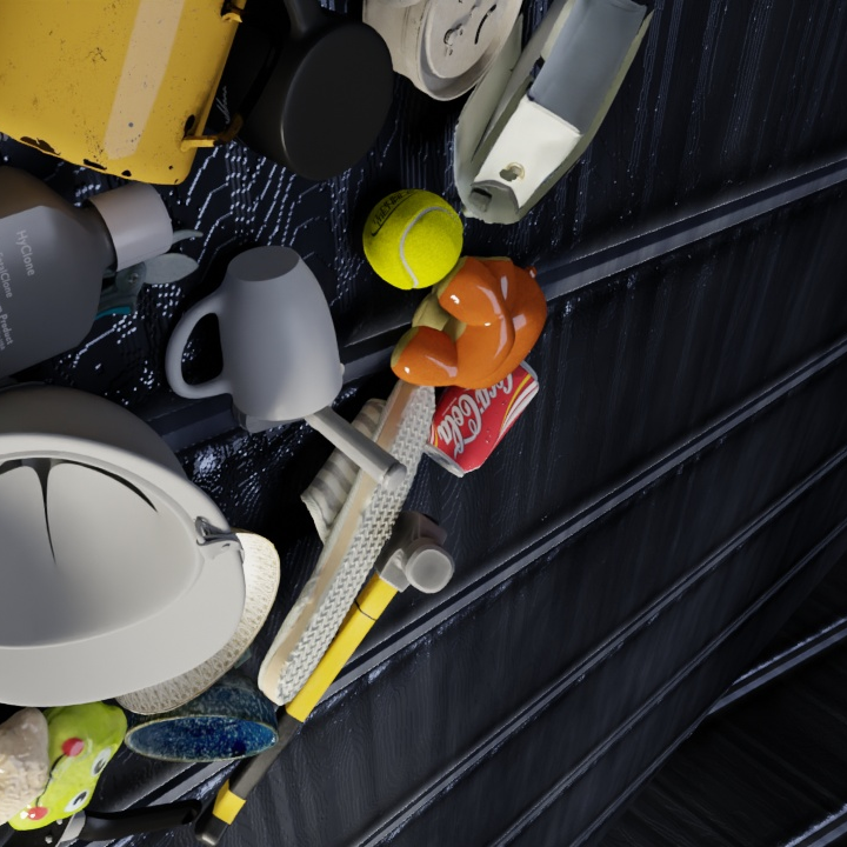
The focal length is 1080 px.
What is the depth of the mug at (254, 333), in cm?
65.6
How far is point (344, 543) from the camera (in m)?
0.794
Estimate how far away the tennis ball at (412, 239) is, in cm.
72.0
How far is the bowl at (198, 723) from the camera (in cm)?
81.3
